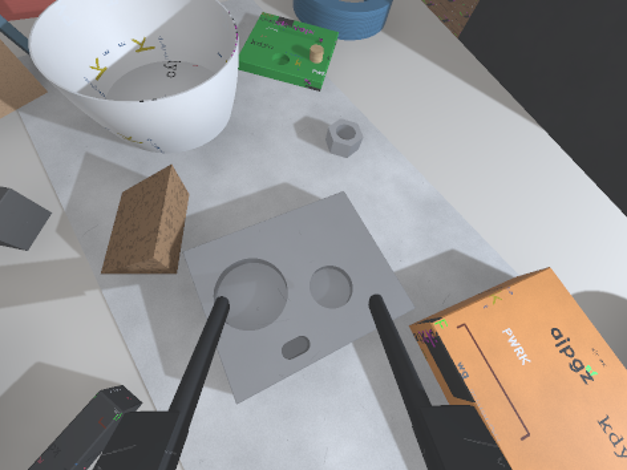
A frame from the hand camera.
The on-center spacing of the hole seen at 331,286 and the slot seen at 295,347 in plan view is 4 cm.
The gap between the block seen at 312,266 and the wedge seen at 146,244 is 1 cm.
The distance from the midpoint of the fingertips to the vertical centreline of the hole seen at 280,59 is 23 cm.
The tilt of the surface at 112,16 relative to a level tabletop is 79°.
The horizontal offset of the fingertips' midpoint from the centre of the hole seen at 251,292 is 3 cm.
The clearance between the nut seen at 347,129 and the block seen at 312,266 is 5 cm.
